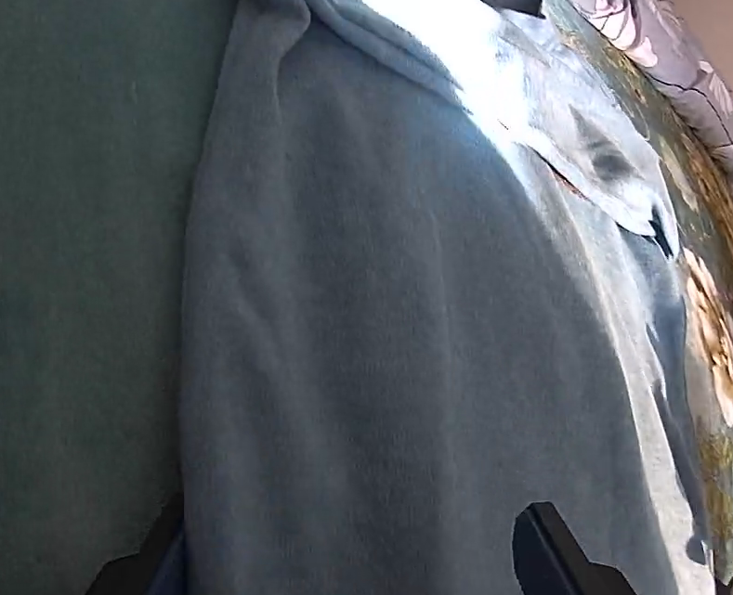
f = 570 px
Of the surface at column 181, row 143 and the surface at column 728, row 467, the camera is closer to the surface at column 181, row 143.
When the surface at column 187, row 271 and the surface at column 715, row 264 are compared by distance to the camera, the closer is the surface at column 187, row 271.
Seen from the camera, the surface at column 100, row 45 lies at a depth of 138 mm.
In the real scene, the surface at column 181, row 143 and the surface at column 100, row 45 are separated by 40 mm, point to point.
